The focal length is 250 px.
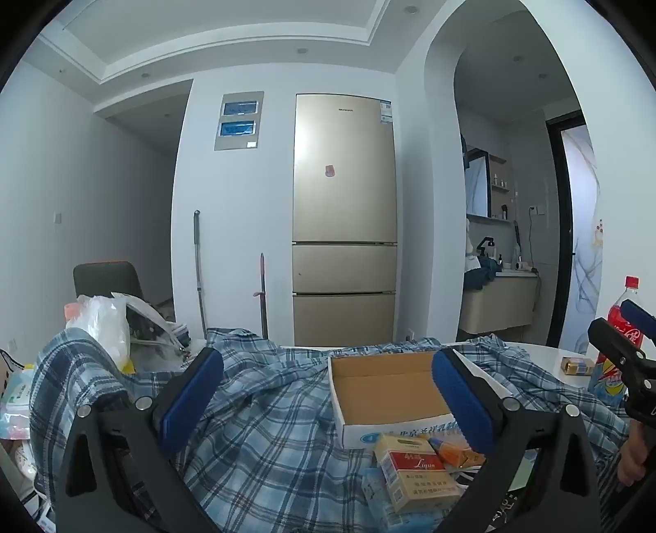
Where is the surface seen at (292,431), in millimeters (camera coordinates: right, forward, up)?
(-44, 267, -191)

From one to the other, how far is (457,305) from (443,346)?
100.9 centimetres

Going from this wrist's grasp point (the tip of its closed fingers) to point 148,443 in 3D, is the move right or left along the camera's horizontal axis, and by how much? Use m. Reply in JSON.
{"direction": "left", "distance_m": 0.049}

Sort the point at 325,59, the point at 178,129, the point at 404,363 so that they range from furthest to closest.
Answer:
the point at 178,129 > the point at 325,59 > the point at 404,363

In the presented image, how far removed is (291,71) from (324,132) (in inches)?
39.62

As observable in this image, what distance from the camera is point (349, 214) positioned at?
1.185m

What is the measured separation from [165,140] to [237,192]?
224.4cm

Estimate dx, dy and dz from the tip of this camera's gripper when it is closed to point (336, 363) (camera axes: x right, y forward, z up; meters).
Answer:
(0.014, 0.274, -0.110)

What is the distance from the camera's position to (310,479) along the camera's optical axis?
189mm

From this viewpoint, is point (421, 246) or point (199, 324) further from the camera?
point (199, 324)

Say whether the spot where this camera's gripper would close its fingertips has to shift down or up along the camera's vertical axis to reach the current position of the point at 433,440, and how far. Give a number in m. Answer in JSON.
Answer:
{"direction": "down", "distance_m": 0.134}

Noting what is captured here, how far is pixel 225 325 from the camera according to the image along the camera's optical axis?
169.2cm

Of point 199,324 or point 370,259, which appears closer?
point 370,259

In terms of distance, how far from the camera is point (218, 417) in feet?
0.852

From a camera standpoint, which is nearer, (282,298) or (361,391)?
(361,391)

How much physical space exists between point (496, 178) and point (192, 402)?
2.431m

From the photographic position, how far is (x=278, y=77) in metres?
1.482

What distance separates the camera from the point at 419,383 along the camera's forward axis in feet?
1.233

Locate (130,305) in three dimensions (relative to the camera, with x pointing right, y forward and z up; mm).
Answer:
(-359, 354, -53)

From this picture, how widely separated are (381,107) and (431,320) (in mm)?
1252

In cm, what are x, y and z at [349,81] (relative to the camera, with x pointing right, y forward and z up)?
(16.6, 154.7, 154.2)

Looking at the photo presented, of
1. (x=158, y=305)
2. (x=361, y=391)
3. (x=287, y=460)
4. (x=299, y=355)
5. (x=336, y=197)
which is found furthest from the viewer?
(x=158, y=305)

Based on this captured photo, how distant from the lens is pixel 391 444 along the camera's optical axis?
191 mm

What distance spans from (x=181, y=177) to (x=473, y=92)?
244.8 cm

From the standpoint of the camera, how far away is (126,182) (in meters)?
2.153

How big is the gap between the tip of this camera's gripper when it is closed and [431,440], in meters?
0.187

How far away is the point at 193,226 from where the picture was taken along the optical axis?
157.4 cm
